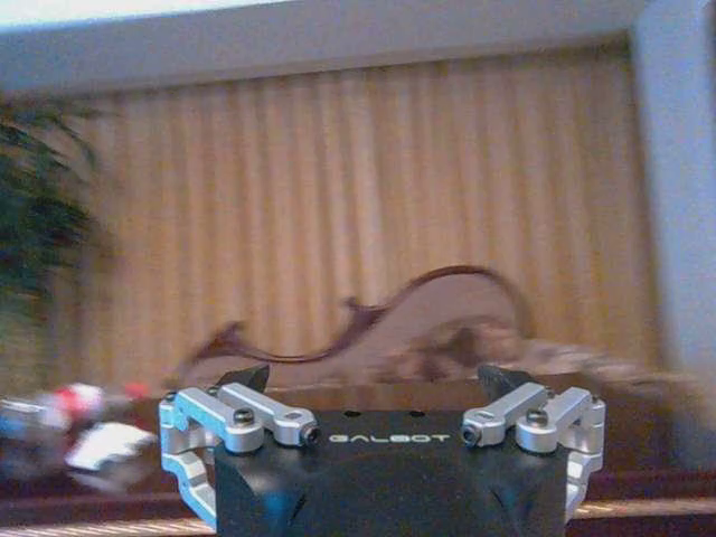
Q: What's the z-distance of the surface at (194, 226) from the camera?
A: About 266.2 centimetres.
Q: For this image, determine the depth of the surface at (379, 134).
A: About 264.9 centimetres.
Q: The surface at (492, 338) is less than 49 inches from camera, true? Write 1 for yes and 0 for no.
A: 0
